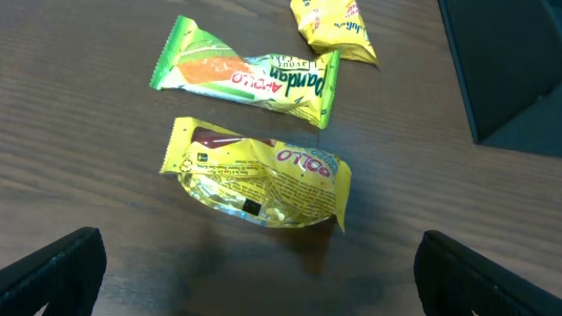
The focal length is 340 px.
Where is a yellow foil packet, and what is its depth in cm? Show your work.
Pixel: (274, 183)
Opposite edges: (165, 156), (345, 201)
Size in the image = sqrt((345 - 165)**2 + (201 - 156)**2) = 186 px
Real size ~ 10.3 cm
Depth = focal length * real size / size in the image = 340 * 10.3 / 186 = 18.8 cm
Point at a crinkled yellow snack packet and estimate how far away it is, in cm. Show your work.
Pixel: (331, 25)
Opposite edges: (296, 21), (355, 0)
Size in the image = sqrt((355 - 296)**2 + (21 - 0)**2) = 63 px
Real size ~ 4.7 cm
Depth = focal length * real size / size in the image = 340 * 4.7 / 63 = 25.4 cm
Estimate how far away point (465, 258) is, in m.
0.075
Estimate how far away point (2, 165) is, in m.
0.199
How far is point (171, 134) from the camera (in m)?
0.208
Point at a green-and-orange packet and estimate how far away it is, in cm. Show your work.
Pixel: (282, 83)
Opposite edges: (163, 50), (334, 90)
Size in the image = sqrt((334 - 163)**2 + (90 - 50)**2) = 176 px
Real size ~ 12.0 cm
Depth = focal length * real size / size in the image = 340 * 12.0 / 176 = 23.2 cm
